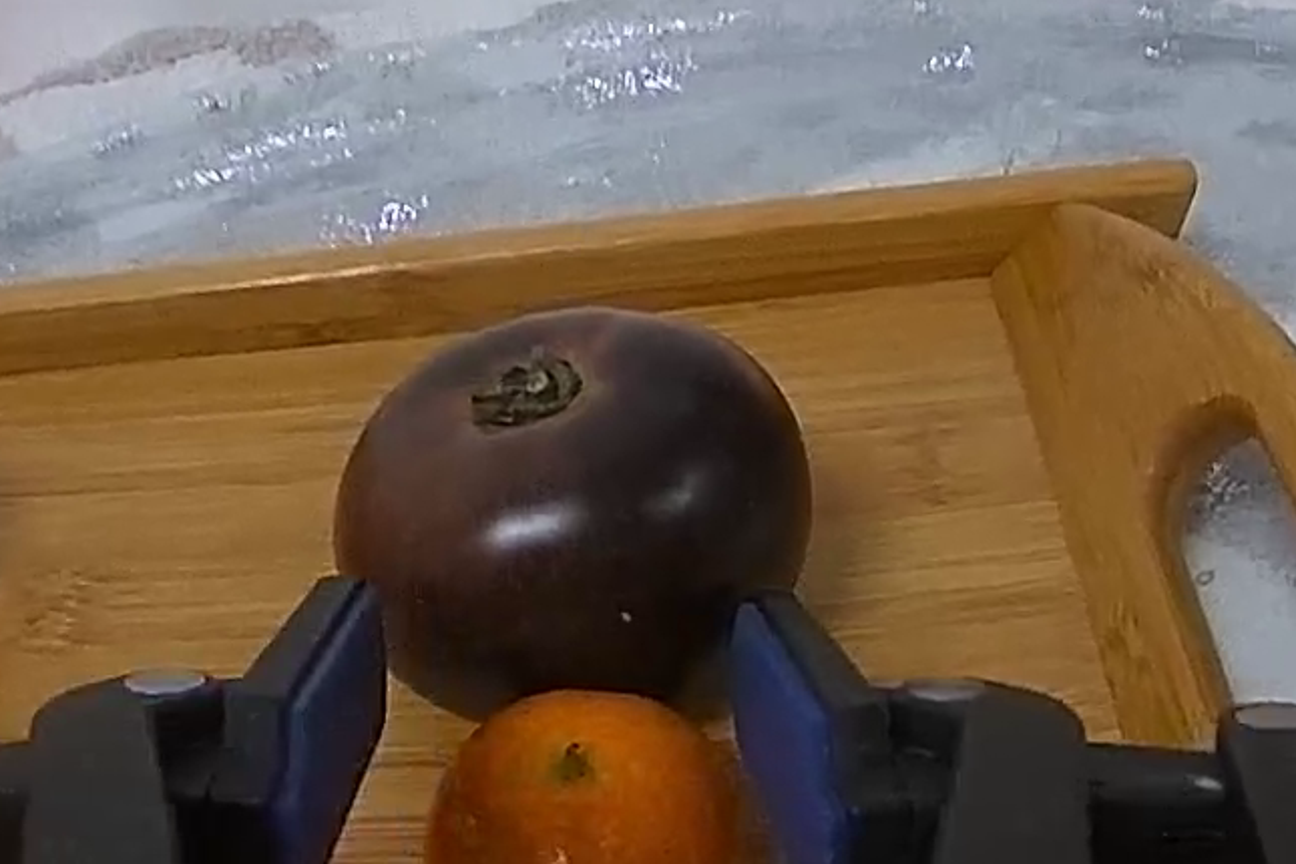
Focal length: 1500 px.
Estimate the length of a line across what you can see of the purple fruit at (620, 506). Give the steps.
Actual span: about 6.6 cm
Opposite edges: (332, 530), (811, 491)
Apparent span = sqrt((811 - 332)^2 + (530 - 491)^2) = 481 px
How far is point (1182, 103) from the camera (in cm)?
37.8
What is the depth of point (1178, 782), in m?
0.088
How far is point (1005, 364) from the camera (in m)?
0.264
